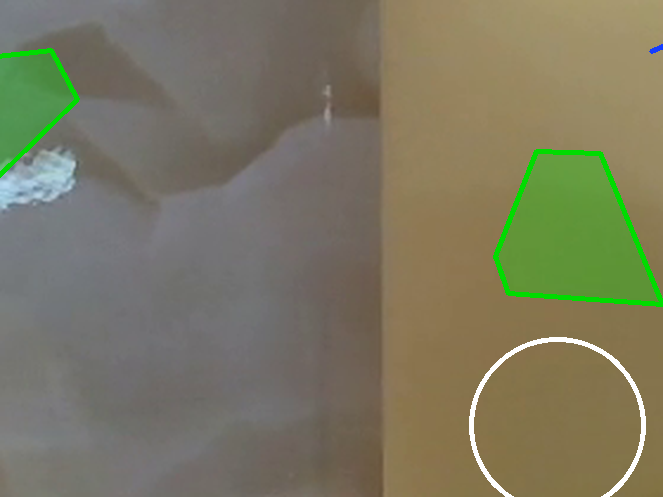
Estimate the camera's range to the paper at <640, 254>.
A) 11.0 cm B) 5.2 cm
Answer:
A)
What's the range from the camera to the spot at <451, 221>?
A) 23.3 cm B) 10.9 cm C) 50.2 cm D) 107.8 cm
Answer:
B)
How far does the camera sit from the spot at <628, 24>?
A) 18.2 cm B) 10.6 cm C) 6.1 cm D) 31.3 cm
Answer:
B)
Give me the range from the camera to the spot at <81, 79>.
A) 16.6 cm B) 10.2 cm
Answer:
B)
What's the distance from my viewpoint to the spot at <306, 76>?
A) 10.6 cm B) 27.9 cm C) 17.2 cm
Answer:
A)
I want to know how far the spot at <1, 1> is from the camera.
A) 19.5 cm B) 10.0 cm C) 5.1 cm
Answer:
B)
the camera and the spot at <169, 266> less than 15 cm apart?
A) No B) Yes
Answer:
B)
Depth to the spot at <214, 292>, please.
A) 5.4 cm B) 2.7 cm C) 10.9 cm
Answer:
C)
